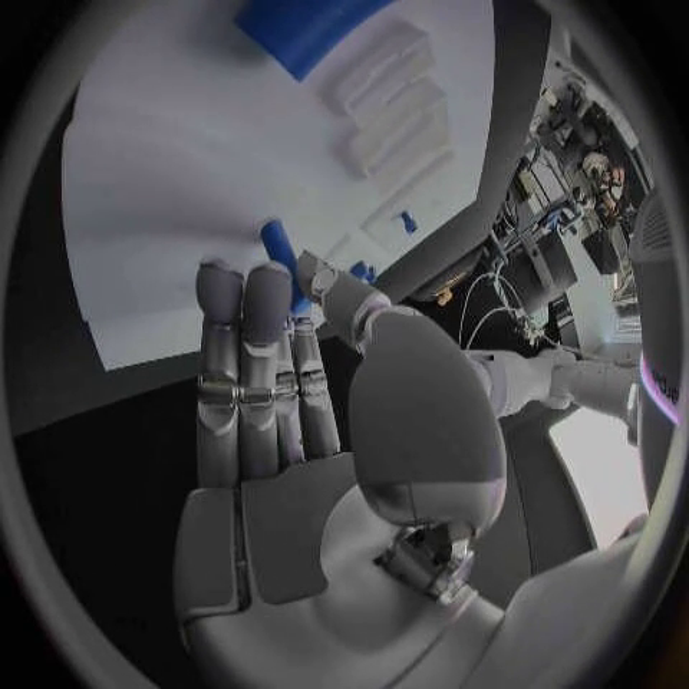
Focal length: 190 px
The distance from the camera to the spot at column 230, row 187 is 0.087 m.
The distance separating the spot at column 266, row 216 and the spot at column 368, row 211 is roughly 0.100 m.
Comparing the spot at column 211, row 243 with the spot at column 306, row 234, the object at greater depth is the spot at column 306, row 234.
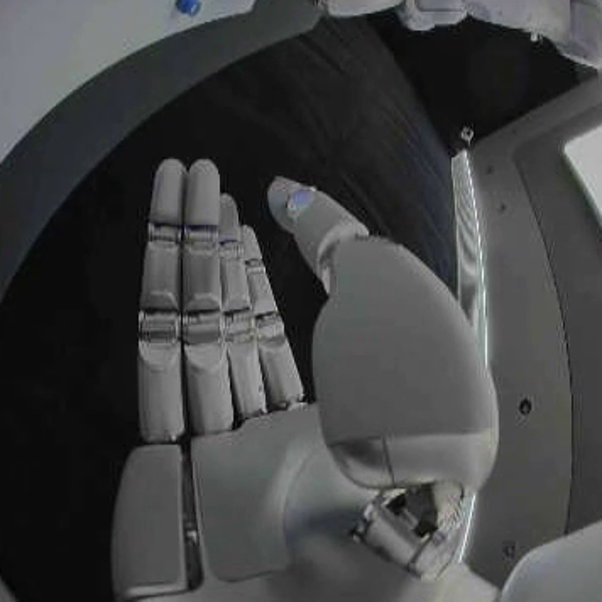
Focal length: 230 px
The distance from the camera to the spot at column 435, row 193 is 1.788 m.
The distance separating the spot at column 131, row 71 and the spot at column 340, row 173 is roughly 0.929 m.
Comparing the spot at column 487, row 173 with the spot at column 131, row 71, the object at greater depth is the spot at column 487, row 173.
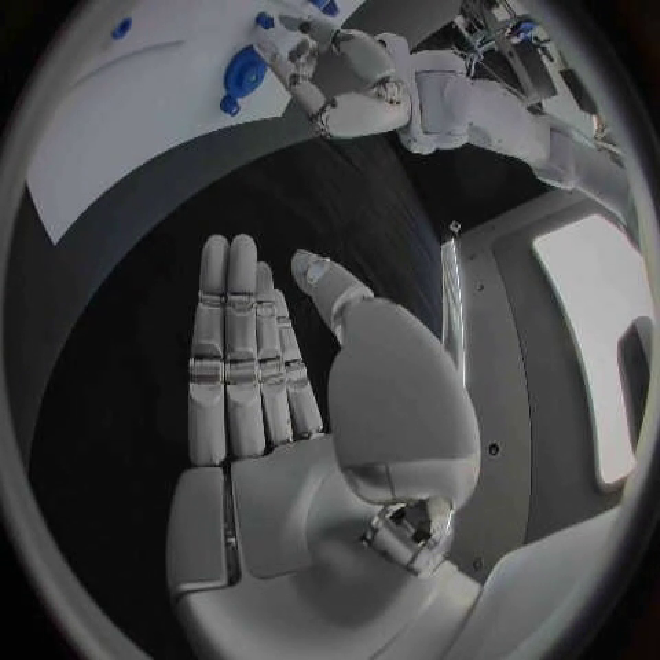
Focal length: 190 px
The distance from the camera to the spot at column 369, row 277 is 1.084 m.
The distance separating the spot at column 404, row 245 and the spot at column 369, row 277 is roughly 0.754 m.
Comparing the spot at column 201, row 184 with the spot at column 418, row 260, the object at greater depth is the spot at column 418, row 260.
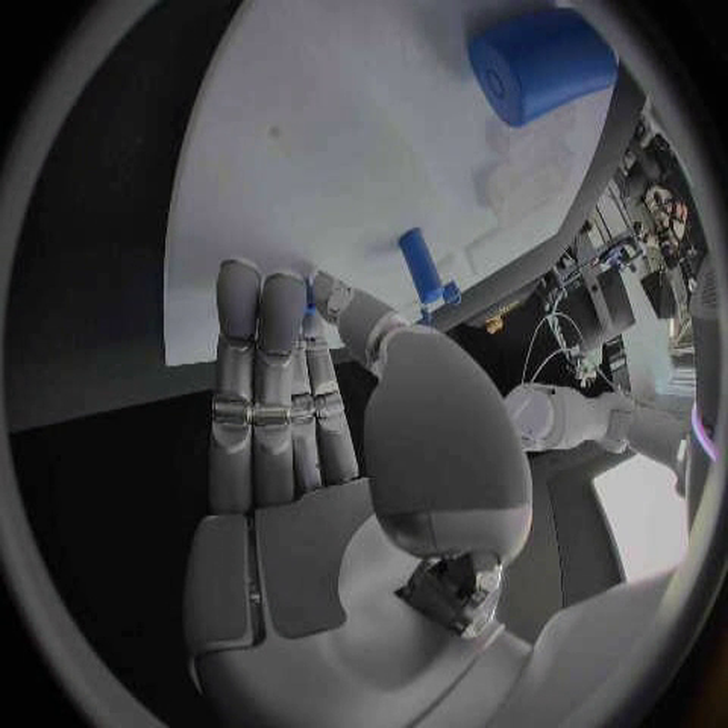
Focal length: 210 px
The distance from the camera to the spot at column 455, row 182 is 0.103 m.
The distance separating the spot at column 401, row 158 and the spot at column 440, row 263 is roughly 0.137 m.
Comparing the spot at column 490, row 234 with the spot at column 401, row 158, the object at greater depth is the spot at column 490, row 234.
